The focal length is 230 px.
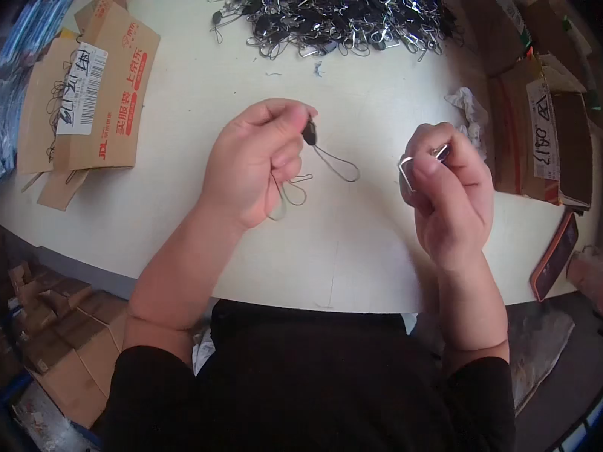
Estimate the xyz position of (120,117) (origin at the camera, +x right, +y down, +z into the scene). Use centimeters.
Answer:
(-21.6, -13.2, 19.3)

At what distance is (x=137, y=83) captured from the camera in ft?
0.66

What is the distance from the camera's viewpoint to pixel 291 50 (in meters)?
0.20

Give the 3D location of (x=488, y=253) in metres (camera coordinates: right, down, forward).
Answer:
(0.241, 0.034, 0.227)

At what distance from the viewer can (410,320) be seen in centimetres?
41.7

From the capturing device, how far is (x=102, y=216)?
0.852 ft

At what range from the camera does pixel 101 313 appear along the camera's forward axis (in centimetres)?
116.6

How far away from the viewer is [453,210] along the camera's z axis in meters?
0.11

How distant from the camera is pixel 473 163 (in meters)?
0.11

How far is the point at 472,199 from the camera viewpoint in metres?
0.11

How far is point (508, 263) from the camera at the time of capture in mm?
229

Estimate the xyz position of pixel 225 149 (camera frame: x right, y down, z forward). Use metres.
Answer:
(-0.056, -0.057, 0.159)
